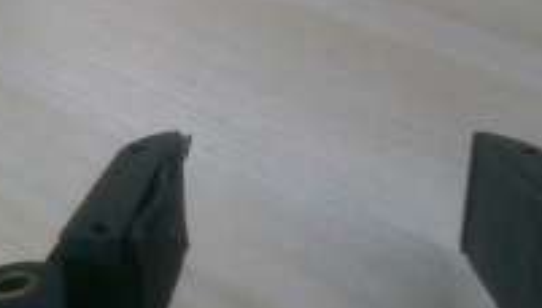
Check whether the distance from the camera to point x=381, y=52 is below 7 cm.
no
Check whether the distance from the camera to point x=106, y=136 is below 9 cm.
no
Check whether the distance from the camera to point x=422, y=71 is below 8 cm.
no
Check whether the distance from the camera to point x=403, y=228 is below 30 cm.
yes
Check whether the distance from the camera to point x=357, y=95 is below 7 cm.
no
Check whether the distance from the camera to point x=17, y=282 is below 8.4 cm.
yes
